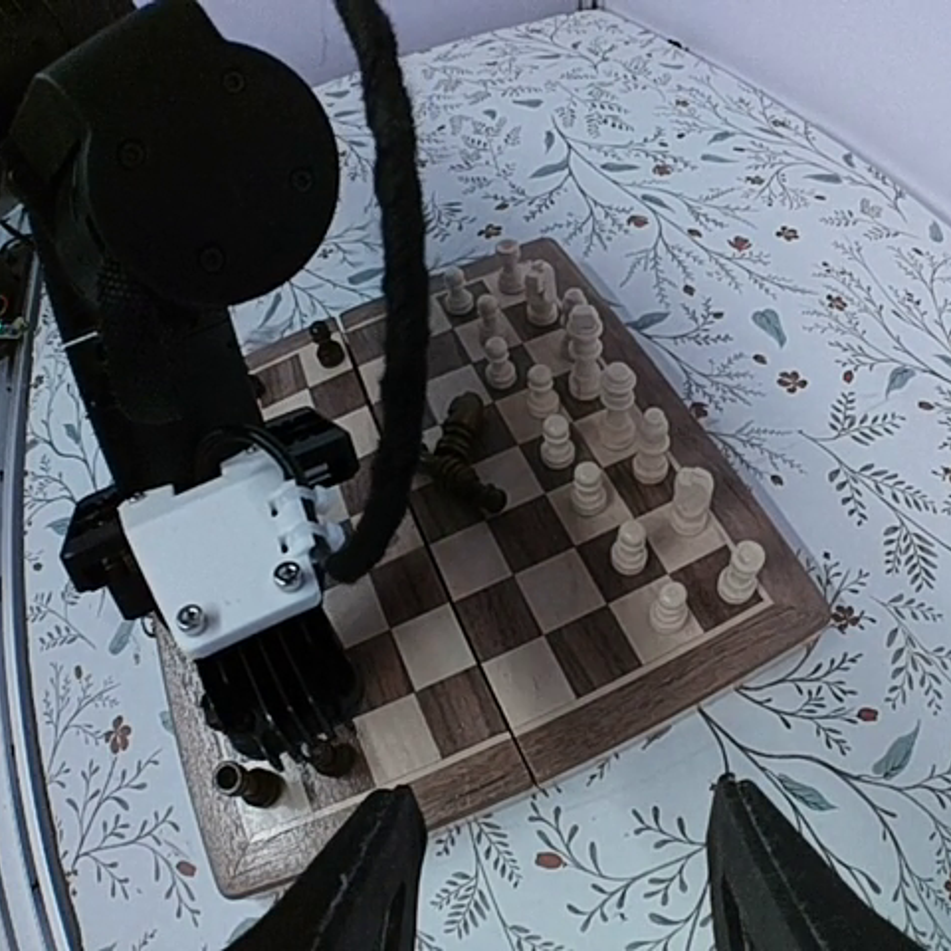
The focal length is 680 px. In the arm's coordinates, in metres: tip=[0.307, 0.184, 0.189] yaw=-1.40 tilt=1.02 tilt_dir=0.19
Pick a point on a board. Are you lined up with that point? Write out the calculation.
Board: pixel (512, 658)
Going straight down, the gripper lands at: (583, 847)
Gap right in the picture ≈ -0.026 m
Gap up in the picture ≈ 0.078 m
Picture right, in the arm's axes = (cos(yaw), sin(yaw)) = (cos(-1.40), sin(-1.40)) = (0.170, -0.985)
Picture up, in the arm's axes = (-sin(yaw), cos(yaw)) = (0.985, 0.170)
Move = gap right × picture right + gap up × picture up = -0.026 × (0.170, -0.985) + 0.078 × (0.985, 0.170) = (0.072, 0.039) m
Target = tip + move = (0.307, 0.184) + (0.072, 0.039) = (0.379, 0.223) m
Distance to move = √(0.072² + 0.039²) = 0.082 m
Lined up (within 0.02 m)? 0.082 ≥ 0.02, so no
